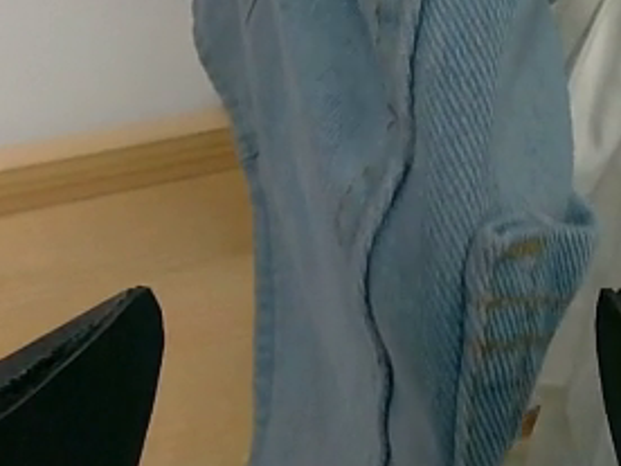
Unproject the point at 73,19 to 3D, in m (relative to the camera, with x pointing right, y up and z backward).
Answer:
(-0.164, 0.150, -0.635)

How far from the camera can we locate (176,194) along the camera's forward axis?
56.0 centimetres

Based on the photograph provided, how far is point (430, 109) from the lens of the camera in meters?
0.12

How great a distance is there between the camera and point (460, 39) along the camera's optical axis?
11.9 cm

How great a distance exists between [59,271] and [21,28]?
0.20 metres

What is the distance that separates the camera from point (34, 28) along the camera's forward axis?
631 mm

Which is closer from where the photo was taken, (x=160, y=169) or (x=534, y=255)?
(x=534, y=255)

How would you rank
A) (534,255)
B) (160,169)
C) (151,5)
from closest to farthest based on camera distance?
(534,255) < (160,169) < (151,5)

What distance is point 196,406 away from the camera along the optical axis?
19.46 inches

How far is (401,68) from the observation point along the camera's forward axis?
0.12 m

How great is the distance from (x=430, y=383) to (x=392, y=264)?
0.02 metres

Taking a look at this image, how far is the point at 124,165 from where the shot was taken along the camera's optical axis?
1.764 ft

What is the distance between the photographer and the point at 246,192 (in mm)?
560

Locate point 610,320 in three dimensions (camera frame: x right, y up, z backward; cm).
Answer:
(4.8, -1.4, -13.7)

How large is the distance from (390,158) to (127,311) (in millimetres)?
46

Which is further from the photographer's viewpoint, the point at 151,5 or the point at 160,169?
the point at 151,5

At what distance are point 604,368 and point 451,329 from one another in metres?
0.03

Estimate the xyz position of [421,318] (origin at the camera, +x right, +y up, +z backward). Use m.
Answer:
(0.016, -0.012, -0.127)

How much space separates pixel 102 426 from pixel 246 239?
41.9 cm

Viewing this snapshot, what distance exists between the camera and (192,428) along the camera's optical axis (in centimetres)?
48.8

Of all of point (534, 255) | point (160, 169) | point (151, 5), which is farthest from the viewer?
point (151, 5)

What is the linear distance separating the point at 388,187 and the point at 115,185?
445 mm
